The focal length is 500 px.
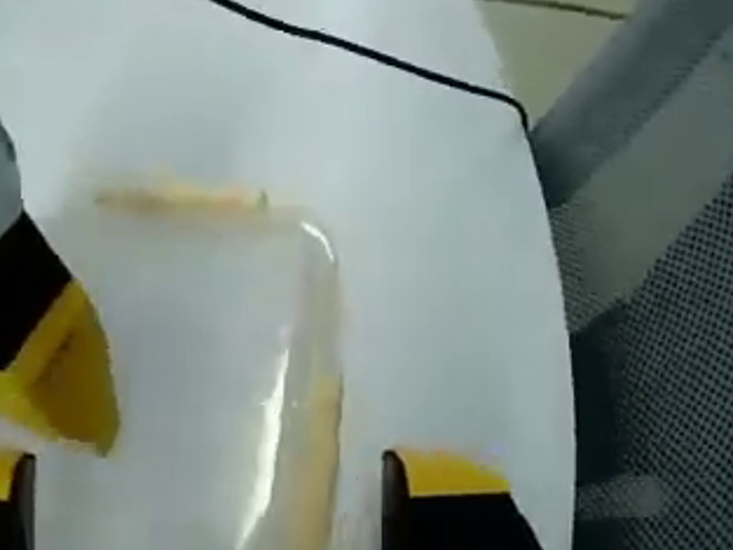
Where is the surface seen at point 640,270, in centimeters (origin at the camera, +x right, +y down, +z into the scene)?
(14.6, 0.2, 23.2)

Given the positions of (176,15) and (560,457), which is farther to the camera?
(176,15)

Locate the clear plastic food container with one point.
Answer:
(176,466)

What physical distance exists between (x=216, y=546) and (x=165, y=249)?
0.478 ft

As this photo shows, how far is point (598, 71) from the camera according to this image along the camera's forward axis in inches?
9.54

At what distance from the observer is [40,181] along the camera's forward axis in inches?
9.83

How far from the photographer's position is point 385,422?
0.663 feet

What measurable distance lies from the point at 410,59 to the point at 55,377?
30.3 cm

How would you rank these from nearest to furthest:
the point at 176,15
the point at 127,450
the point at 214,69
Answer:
the point at 127,450 → the point at 214,69 → the point at 176,15

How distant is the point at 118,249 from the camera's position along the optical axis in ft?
0.759

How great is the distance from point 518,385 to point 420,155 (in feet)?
0.444

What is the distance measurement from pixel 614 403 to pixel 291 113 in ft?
0.805

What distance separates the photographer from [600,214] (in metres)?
0.258

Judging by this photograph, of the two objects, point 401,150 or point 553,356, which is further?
point 401,150

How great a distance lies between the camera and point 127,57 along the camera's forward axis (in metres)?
0.311

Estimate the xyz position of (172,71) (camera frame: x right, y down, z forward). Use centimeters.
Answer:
(-13.0, -14.1, 30.3)

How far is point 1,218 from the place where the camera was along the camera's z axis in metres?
0.062

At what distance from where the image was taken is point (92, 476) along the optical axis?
17.6 cm
